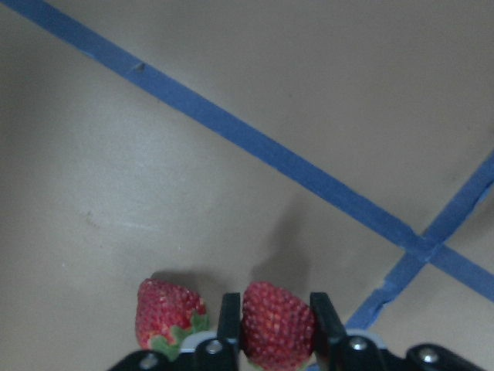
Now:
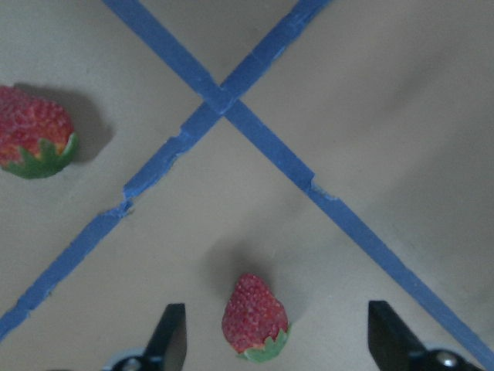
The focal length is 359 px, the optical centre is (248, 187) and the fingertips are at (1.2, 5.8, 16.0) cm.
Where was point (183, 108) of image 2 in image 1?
[386, 262]
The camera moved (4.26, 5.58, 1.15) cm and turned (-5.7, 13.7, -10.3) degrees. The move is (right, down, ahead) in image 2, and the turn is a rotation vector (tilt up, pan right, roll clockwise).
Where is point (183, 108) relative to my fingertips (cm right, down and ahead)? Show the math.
Match in image 1: (386, 262)
Lens distortion: small
Corrected for the turn = (386, 262) rotated by (5.7, -13.7, 10.3) degrees = (282, 237)
Shift in y = 237 - 108 = 129 px
Pixels from centre = 237 - 187 = 50 px
Depth = (focal length * move down - pixels from centre * move ahead) / shift = (359 * 5.58 - 50 * 1.15) / 129 = (2003.22 - 57.5) / 129 = 1945.72 / 129 = 15.1 cm
Right of the camera = (x - centre x) * depth / focal length = (183 - 248) * 15.1 / 359 = -2.7 cm
Down from the camera = (y - centre y) * depth / focal length = (108 - 187) * 15.1 / 359 = -3.3 cm
Offset = (right, down, depth) - fingertips = (-2.7, -3.3, 15.1) - (1.2, 5.8, 16.0) = (-3.9, -9.1, -0.9) cm
Between the fingers? no
